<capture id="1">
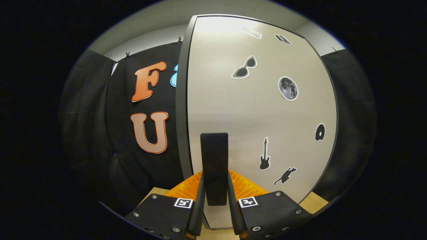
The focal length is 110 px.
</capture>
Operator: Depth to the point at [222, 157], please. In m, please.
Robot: 0.122 m
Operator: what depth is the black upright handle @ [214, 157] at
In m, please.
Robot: 0.122 m
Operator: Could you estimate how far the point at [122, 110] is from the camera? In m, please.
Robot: 0.582 m
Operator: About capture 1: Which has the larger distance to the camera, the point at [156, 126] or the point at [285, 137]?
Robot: the point at [156, 126]
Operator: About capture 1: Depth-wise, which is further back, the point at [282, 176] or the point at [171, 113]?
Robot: the point at [171, 113]
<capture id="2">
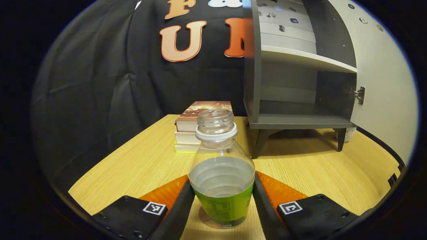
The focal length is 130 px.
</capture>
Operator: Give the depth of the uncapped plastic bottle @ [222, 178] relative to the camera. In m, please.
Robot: 0.106 m
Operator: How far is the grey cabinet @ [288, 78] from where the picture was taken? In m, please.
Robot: 0.487 m
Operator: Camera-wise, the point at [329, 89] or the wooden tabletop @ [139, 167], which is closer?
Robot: the wooden tabletop @ [139, 167]
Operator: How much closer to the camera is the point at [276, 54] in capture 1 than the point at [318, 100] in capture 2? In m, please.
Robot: 0.317 m
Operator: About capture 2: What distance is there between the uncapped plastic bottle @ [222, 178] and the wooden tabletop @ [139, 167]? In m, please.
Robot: 0.330 m
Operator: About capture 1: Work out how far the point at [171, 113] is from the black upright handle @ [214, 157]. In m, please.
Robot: 0.596 m
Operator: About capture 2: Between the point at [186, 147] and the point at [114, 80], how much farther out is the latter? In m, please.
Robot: 0.261 m
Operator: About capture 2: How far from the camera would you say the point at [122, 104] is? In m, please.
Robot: 0.732 m
